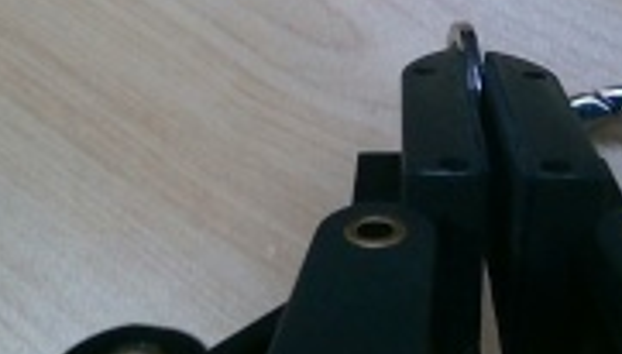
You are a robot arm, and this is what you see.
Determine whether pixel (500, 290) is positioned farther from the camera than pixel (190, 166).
No.

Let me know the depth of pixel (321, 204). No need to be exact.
0.13 m.

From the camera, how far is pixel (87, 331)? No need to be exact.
0.14 m.

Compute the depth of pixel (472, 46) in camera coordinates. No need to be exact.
0.12 m.

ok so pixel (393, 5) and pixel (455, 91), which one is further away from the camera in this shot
Pixel (393, 5).

